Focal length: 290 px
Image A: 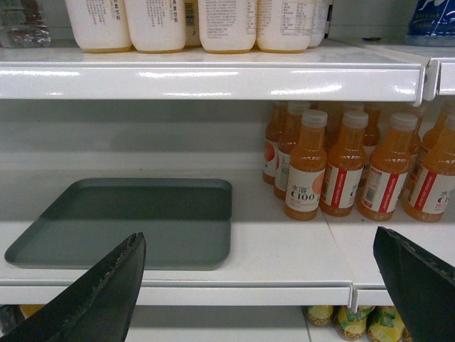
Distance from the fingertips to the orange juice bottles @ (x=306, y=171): 39 cm.
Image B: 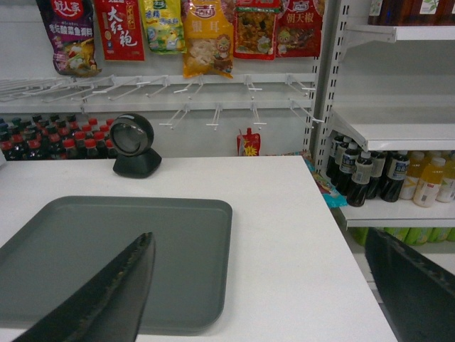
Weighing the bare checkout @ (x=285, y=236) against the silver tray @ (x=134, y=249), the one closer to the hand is the silver tray.
